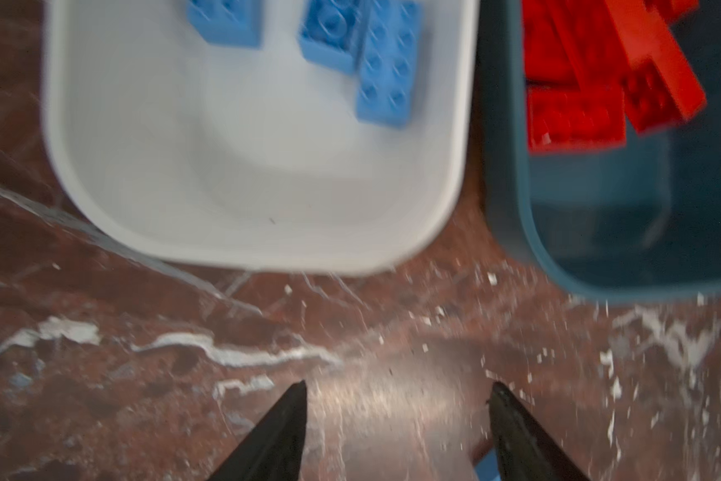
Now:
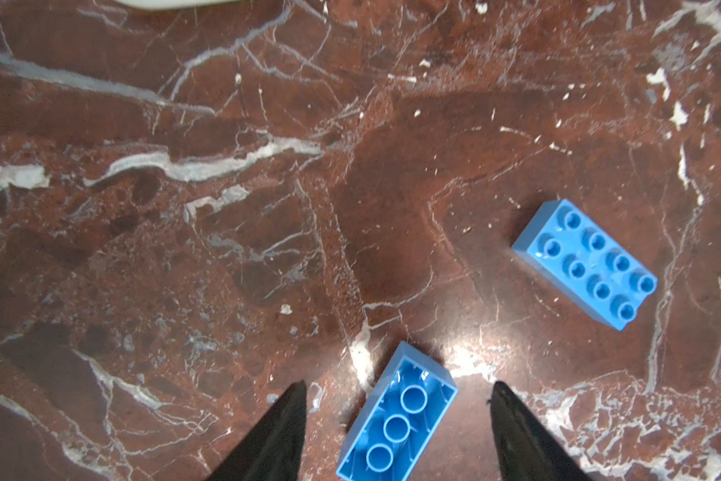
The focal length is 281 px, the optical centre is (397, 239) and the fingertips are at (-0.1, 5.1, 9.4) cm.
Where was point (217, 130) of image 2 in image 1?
[259, 328]
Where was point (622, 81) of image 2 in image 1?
[582, 355]
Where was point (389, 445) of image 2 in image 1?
out of view
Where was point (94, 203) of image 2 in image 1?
[135, 367]
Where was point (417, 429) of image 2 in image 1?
out of view
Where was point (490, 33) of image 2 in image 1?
[494, 299]
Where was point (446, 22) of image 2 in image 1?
[464, 284]
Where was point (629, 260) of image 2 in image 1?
out of view
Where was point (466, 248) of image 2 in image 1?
[439, 461]
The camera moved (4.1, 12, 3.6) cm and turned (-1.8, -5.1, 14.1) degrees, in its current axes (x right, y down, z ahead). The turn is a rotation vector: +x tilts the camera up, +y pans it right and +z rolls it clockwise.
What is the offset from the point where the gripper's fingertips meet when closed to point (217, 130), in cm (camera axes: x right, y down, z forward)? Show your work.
In image 1: (259, 328)
Lens distortion: small
Without the rotation = (259, 328) rotated by (1.8, 5.1, -14.1) degrees = (313, 342)
Parallax in y = 342 - 130 = 212 px
Pixels from centre = 342 - 239 = 103 px
Depth = (focal length * move down - pixels from centre * move ahead) / parallax = (281 * 12 - 103 * 3.6) / 212 = (3372 - 370.8) / 212 = 3001.2 / 212 = 14.2 cm
Right of the camera ≈ -9.1 cm
Down from the camera ≈ -5.2 cm
Offset = (right, down, depth) - fingertips = (-9.1, -5.2, 14.2) - (-0.1, 5.1, 9.4) = (-9.0, -10.3, 4.8) cm
Between the fingers? no
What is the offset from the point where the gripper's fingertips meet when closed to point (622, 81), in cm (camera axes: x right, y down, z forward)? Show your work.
In image 1: (582, 355)
Lens distortion: small, but non-square pixels can throw off triangulation
Depth by eye ≈ 15.9 cm
Right of the camera ≈ 12.8 cm
Down from the camera ≈ -8.4 cm
Offset = (right, down, depth) - fingertips = (12.8, -8.4, 15.9) - (-0.1, 5.1, 9.4) = (12.9, -13.5, 6.5) cm
Between the fingers? no
